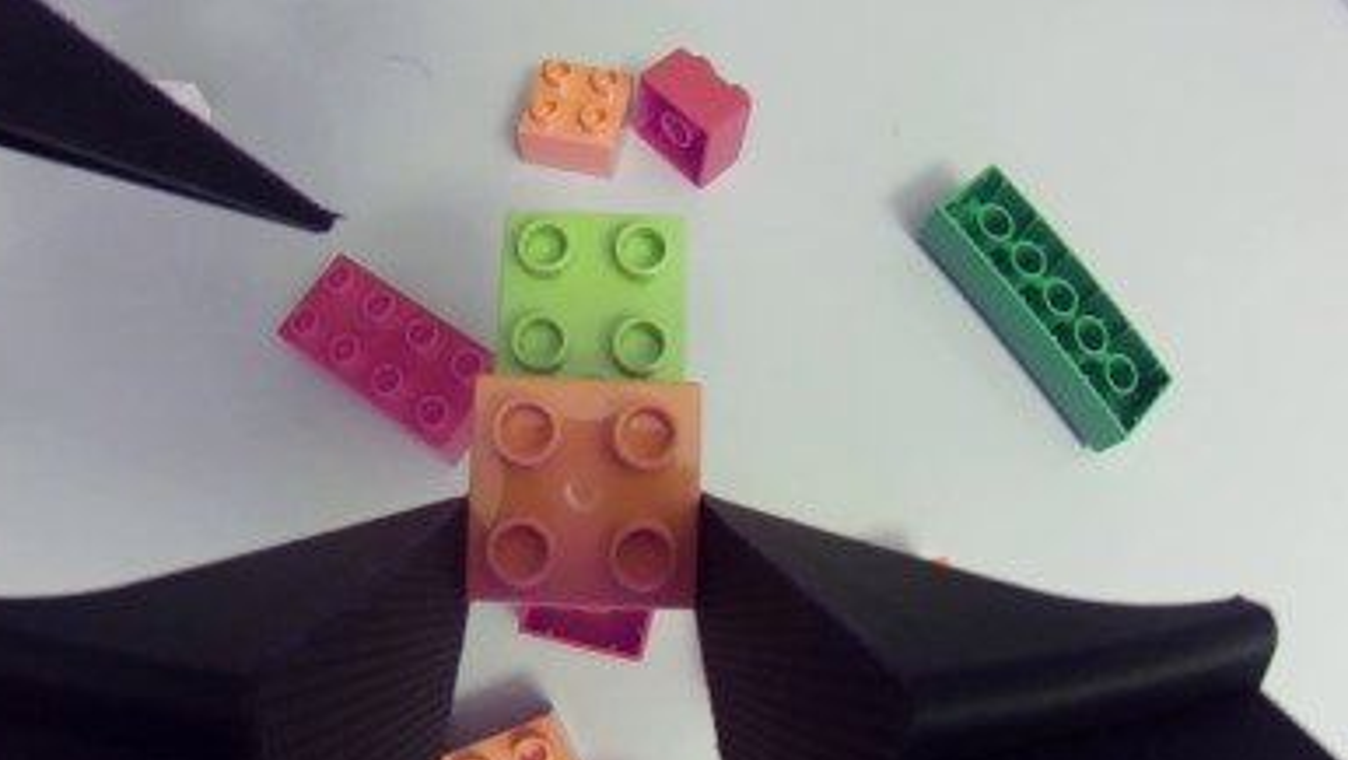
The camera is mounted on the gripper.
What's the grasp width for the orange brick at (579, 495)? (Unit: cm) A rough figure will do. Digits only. 3
